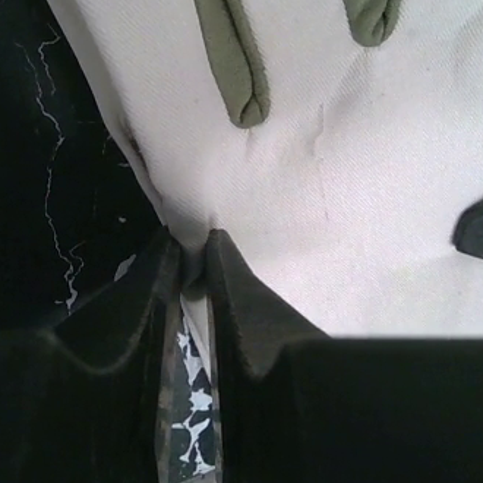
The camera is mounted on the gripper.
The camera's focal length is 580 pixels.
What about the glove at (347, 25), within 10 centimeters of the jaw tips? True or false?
true

